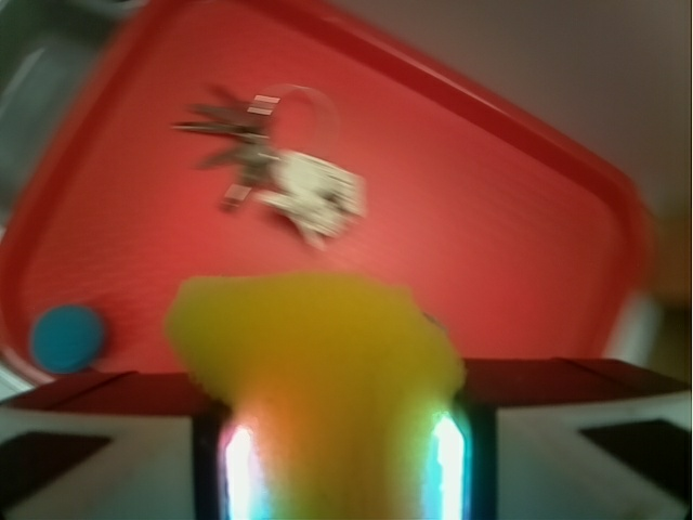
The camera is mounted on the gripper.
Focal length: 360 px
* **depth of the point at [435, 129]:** 11.0 in.
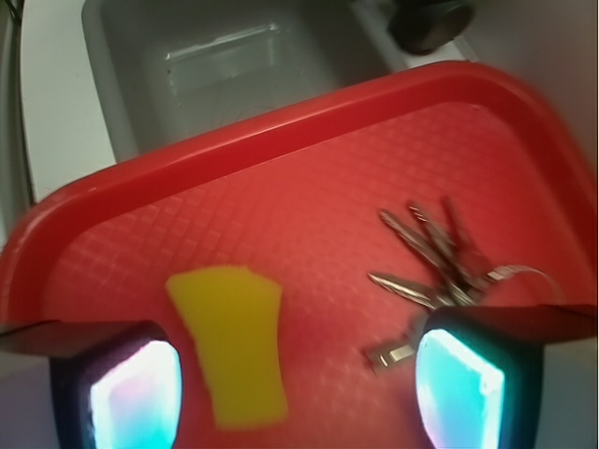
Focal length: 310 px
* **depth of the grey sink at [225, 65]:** 9.1 in.
